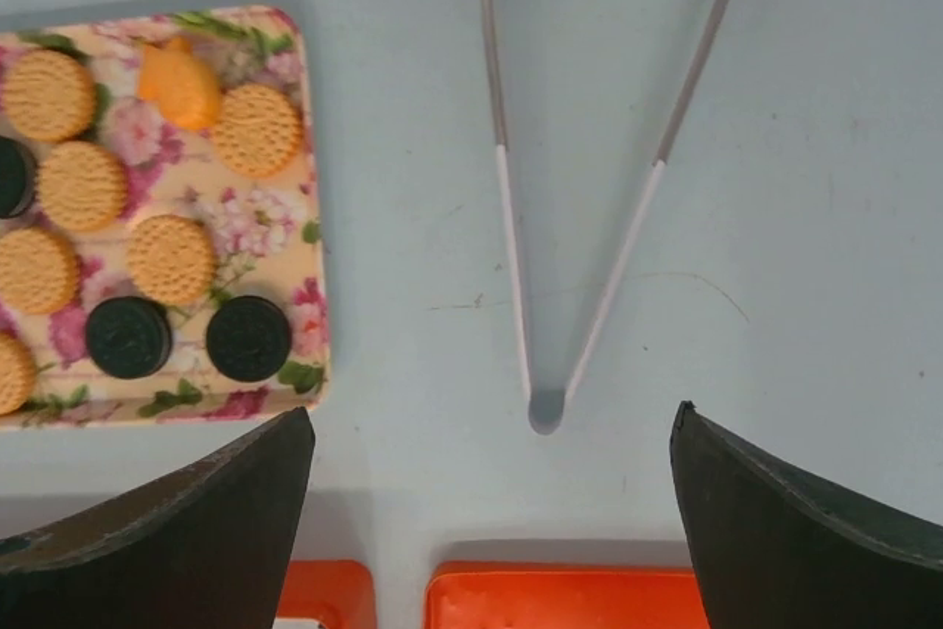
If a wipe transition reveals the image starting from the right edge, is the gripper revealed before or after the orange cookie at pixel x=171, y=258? Before.
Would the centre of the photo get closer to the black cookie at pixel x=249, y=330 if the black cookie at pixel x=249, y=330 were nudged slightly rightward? Yes.
